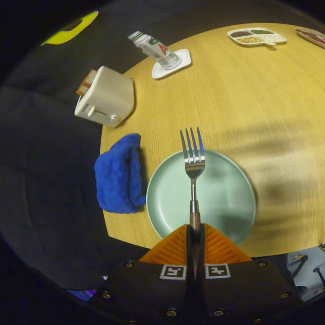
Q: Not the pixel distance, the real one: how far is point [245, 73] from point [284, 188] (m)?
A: I get 0.283 metres.
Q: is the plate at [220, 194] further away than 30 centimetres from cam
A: No.
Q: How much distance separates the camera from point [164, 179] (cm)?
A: Roughly 28.4 centimetres.
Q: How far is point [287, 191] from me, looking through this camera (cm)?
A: Approximately 15.2 centimetres.
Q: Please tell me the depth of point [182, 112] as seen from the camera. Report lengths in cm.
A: The depth is 31.3 centimetres.
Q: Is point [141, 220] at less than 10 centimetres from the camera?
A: No.
